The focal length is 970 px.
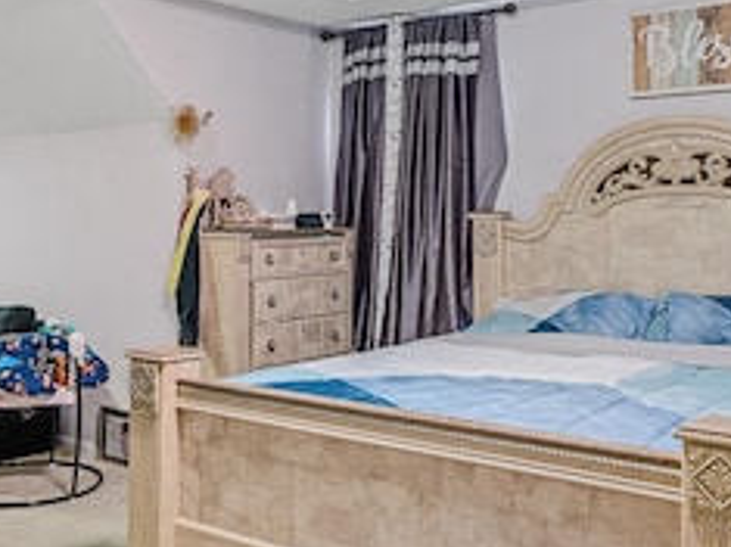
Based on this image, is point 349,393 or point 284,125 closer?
point 349,393

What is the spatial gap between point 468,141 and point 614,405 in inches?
92.4

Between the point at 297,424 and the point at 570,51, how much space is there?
8.80 ft

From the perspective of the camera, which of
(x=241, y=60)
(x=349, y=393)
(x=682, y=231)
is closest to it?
(x=349, y=393)

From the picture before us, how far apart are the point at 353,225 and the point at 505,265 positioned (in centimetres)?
98

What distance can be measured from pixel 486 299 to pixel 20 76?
8.92 ft

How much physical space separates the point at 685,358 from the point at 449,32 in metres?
2.16

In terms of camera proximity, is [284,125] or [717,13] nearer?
[717,13]

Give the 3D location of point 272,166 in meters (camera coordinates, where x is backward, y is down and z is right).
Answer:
(-5.24, -0.60, -0.52)

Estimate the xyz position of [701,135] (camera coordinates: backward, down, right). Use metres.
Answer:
(-4.23, -0.61, 1.43)

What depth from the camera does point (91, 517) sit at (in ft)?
13.3

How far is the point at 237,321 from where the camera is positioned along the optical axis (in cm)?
460

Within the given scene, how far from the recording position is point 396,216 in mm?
5140

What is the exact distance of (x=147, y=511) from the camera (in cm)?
309

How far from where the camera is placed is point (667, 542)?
217cm

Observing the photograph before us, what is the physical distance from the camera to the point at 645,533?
219 cm

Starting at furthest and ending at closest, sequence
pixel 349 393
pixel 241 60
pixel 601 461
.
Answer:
pixel 241 60, pixel 349 393, pixel 601 461

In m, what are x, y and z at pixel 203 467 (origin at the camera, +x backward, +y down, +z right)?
(-3.04, 0.60, -0.51)

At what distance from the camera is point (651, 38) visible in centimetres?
442

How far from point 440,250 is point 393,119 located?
2.47 ft

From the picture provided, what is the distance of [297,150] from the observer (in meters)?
5.40

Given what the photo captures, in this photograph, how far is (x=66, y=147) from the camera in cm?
525
